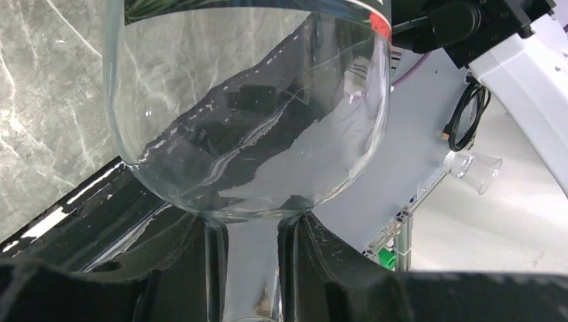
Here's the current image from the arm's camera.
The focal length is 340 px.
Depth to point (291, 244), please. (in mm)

I'd estimate 105 millimetres.

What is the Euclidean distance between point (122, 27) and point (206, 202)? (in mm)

About 51 millimetres apart.

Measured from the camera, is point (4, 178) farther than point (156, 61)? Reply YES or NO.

YES

